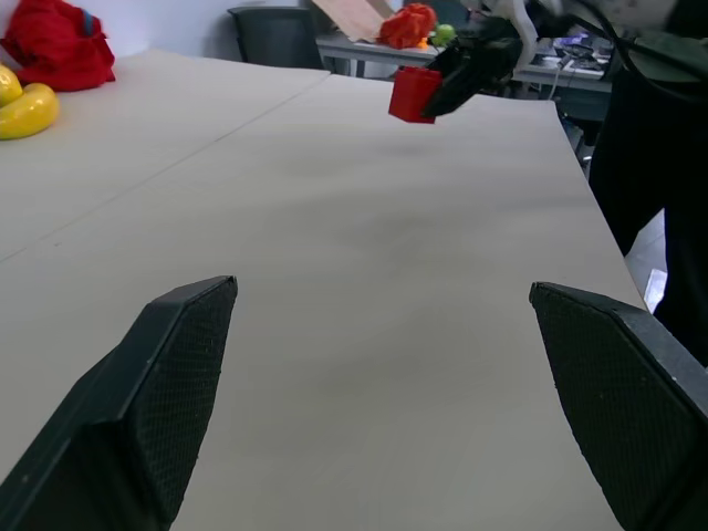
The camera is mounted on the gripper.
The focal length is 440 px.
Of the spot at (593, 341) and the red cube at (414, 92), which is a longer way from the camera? red cube at (414, 92)
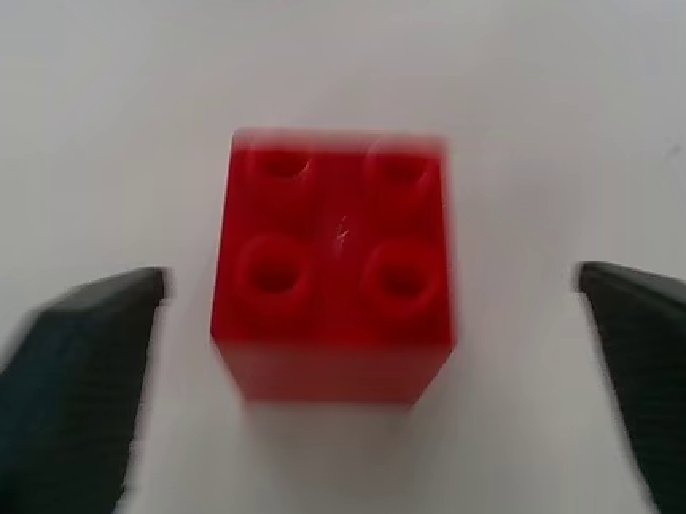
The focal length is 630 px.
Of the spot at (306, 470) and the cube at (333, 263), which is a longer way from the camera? spot at (306, 470)
